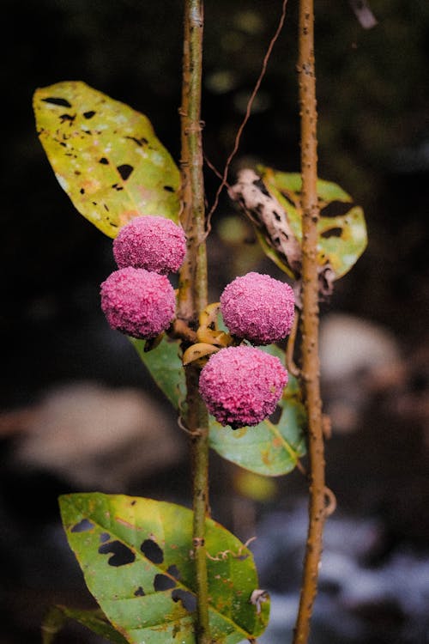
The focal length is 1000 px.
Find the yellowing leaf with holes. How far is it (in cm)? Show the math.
Position in the image: (105, 155)
Edge pixels: (42, 88), (176, 221)
Apparent span = sqrt((176 - 42)^2 + (221 - 88)^2) = 189 px
Actual span: about 6.2 cm
Distance = focal length * actual span / apparent span = 1000 * 6.2 / 189 = 32.8 cm
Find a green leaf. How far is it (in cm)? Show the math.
Position in the image: (244, 441)
Edge pixels: (129, 338), (299, 457)
Apparent span = sqrt((299 - 129)^2 + (457 - 338)^2) = 208 px
Actual span: about 7.2 cm
Distance = focal length * actual span / apparent span = 1000 * 7.2 / 208 = 34.6 cm
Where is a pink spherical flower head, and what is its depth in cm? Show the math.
Position in the image: (242, 385)
Edge pixels: (202, 398), (286, 370)
Apparent span = sqrt((286 - 202)^2 + (398 - 370)^2) = 89 px
Actual span: about 2.3 cm
Distance = focal length * actual span / apparent span = 1000 * 2.3 / 89 = 25.8 cm
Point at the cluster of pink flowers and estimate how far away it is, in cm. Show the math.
Position in the image: (241, 311)
Edge pixels: (116, 239), (282, 391)
Apparent span = sqrt((282 - 116)^2 + (391 - 239)^2) = 225 px
Actual span: about 6.1 cm
Distance = focal length * actual span / apparent span = 1000 * 6.1 / 225 = 27.1 cm
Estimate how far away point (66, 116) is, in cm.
32.7
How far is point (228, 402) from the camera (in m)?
0.26
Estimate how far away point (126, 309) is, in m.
0.27
